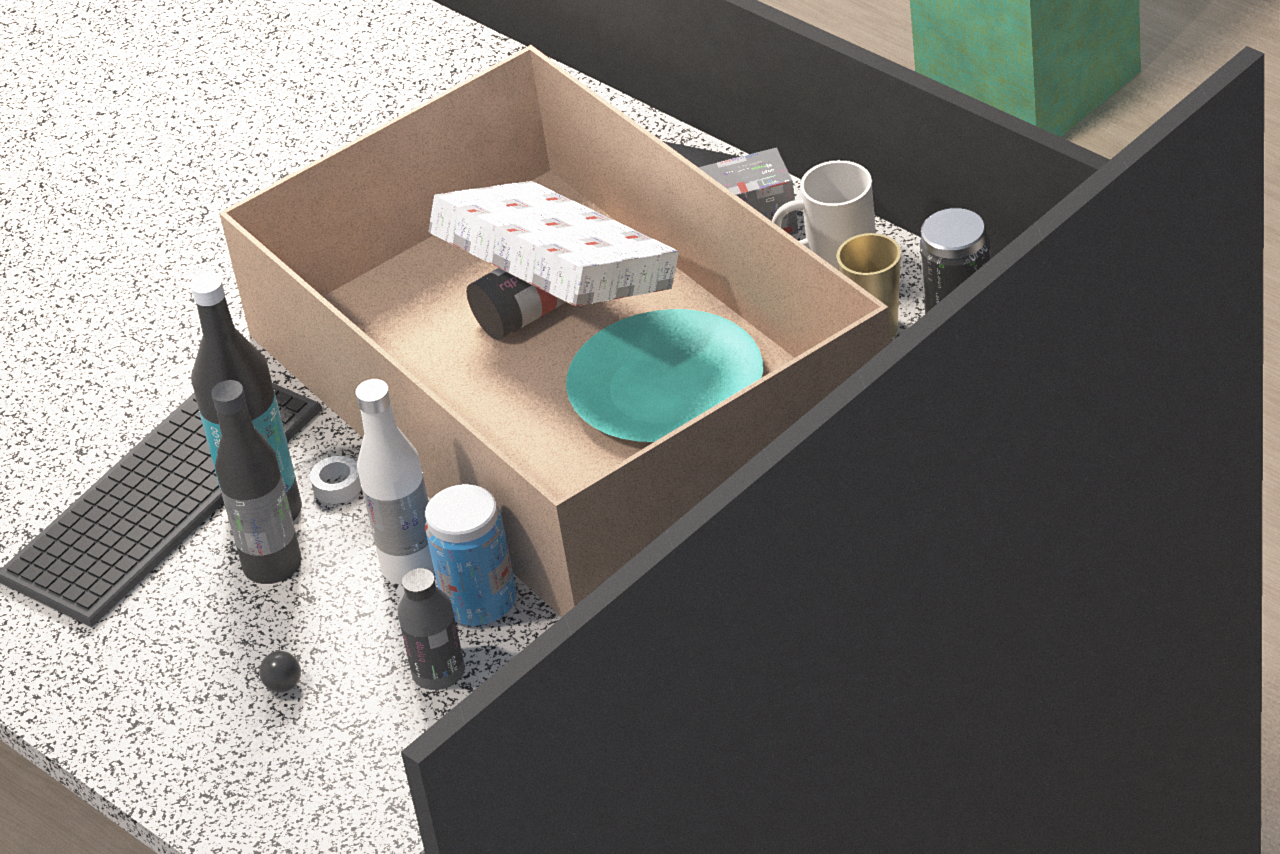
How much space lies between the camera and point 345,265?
381.3cm

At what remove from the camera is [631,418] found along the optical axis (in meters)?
3.61

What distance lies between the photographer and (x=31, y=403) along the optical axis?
12.290ft

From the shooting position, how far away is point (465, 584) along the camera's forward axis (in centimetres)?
338.2

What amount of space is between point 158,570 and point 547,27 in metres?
0.96

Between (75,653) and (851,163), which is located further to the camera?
(851,163)

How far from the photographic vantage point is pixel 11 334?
3.83 m

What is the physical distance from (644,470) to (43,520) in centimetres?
66.8

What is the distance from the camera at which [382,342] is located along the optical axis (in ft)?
12.30

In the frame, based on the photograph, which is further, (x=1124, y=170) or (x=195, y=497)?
(x=195, y=497)

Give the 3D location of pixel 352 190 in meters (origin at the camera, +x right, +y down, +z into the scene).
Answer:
(-0.305, -0.250, 3.764)

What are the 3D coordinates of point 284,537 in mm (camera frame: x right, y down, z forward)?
(-348, 108, 3476)

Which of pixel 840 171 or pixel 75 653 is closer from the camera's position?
pixel 75 653

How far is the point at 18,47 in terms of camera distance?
166.40 inches

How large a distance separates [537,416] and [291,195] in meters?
0.36

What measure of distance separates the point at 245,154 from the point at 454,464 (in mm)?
710

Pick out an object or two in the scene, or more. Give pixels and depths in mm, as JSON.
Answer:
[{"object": "bottle", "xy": [429, 632], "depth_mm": 3319}, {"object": "plate", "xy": [660, 371], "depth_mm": 3658}]

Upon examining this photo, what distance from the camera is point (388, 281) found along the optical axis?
3.82 metres
